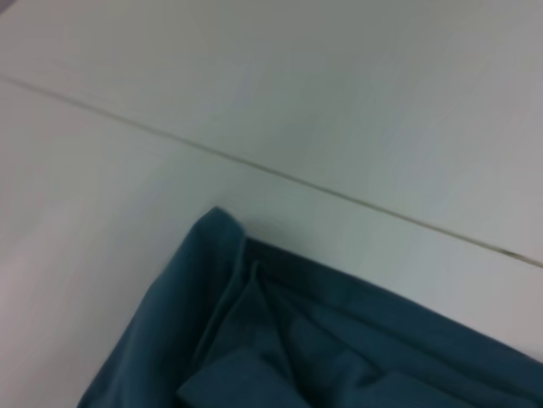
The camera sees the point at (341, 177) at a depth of 16.8 inches.
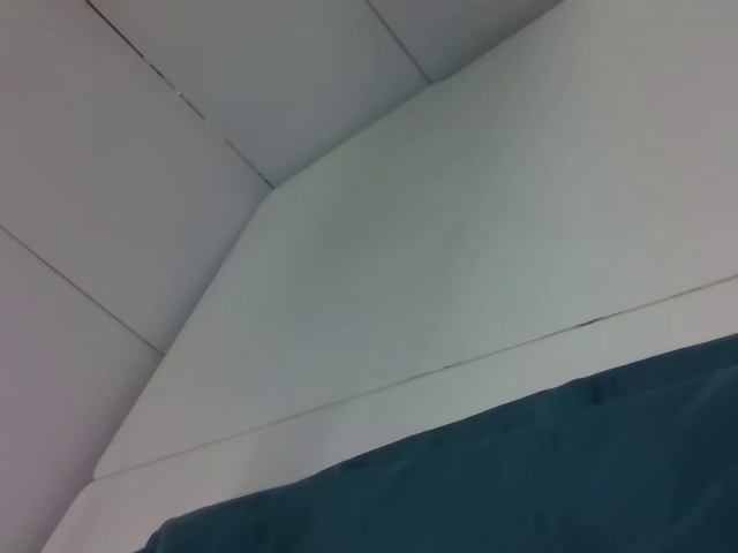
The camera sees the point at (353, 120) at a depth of 43.3 inches.
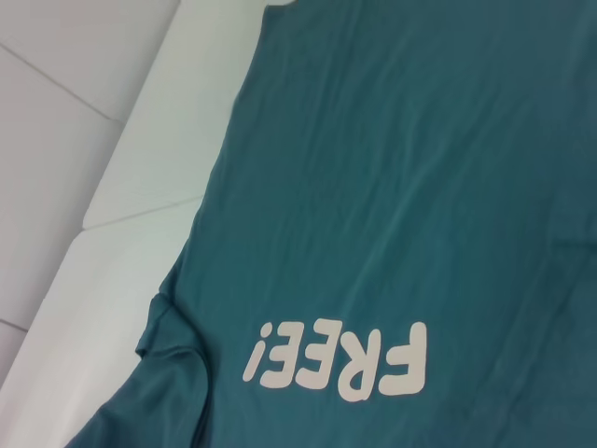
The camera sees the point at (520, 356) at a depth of 12.4 inches.
